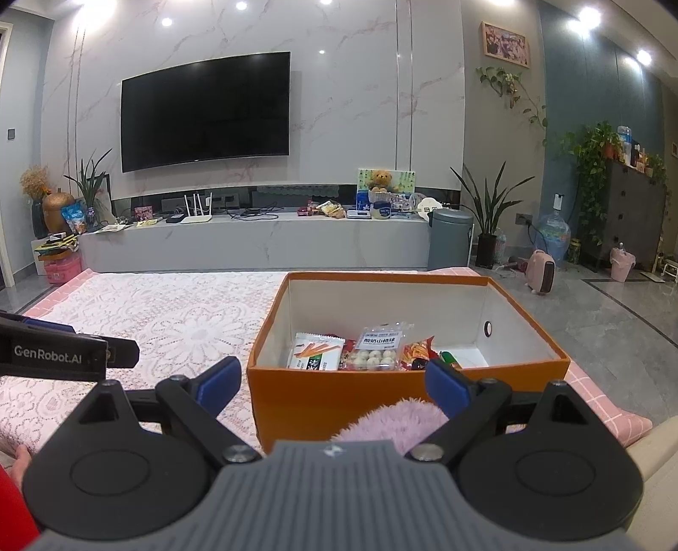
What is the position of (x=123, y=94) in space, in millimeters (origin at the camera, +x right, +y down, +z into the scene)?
(-1481, -1274, 1570)

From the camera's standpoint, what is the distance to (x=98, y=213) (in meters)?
1.91

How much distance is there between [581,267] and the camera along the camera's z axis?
6.932ft

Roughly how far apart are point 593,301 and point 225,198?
98.81 inches

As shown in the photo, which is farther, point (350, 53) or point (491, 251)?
point (491, 251)

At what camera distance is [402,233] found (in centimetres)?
190.6

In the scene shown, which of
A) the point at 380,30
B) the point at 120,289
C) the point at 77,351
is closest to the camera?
the point at 77,351

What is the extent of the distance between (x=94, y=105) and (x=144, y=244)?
1.24 meters

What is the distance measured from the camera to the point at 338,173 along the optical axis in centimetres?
201.8

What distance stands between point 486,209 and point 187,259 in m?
1.99

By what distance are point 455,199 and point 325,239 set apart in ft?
3.19

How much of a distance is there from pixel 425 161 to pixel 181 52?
185.3 cm

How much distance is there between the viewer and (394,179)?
79.72 inches

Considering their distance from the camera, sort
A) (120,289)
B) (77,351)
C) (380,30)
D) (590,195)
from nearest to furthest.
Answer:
(77,351) < (120,289) < (380,30) < (590,195)

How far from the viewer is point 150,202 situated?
2.02 metres

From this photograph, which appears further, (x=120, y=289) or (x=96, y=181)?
(x=96, y=181)

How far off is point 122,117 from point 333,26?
154.8cm

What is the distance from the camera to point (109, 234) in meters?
1.79

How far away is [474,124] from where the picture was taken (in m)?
1.93

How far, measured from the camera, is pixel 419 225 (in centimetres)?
188.5

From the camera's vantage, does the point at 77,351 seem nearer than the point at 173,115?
Yes

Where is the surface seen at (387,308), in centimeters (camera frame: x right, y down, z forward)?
(6.8, 4.6, 44.8)

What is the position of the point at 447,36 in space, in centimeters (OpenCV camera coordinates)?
(76.0, -167.1, 167.6)
